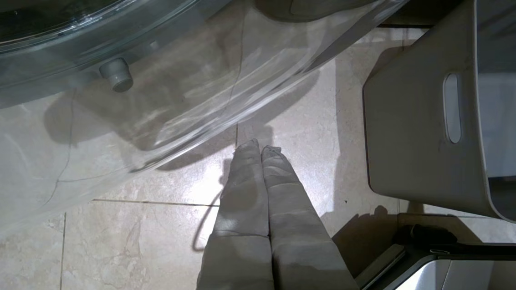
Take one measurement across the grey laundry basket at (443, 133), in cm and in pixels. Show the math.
Actual span ≈ 22.9 cm
Opposite edges: (443, 19), (443, 206)
Span in pixels = 206 - 19 = 187 px
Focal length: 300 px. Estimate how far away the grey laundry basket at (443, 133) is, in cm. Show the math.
Depth = focal length * actual span / span in pixels = 300 * 22.9 / 187 = 36.7 cm
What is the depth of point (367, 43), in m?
0.624
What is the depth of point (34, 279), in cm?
61.5
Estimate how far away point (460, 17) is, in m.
0.322
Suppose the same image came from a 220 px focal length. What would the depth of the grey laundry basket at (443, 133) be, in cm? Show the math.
Depth = focal length * actual span / span in pixels = 220 * 22.9 / 187 = 26.9 cm
